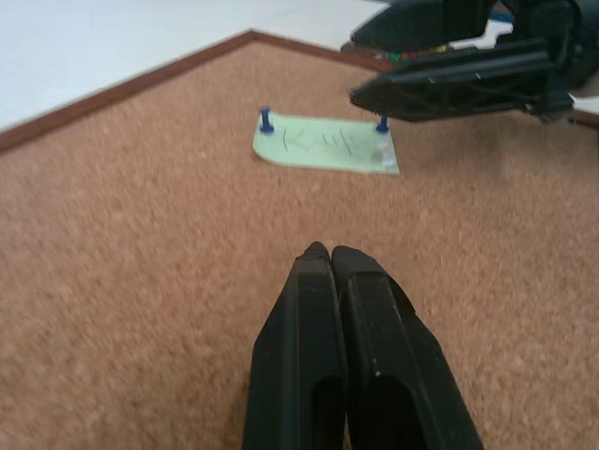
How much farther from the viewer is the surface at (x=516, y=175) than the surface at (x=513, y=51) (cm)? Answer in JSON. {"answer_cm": 4}
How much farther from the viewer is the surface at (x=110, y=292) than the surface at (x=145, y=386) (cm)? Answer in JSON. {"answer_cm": 2}
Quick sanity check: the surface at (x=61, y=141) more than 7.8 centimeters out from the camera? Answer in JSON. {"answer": true}
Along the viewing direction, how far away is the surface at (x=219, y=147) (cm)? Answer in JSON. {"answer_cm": 19}
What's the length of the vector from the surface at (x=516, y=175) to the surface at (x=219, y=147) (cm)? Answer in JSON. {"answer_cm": 15}
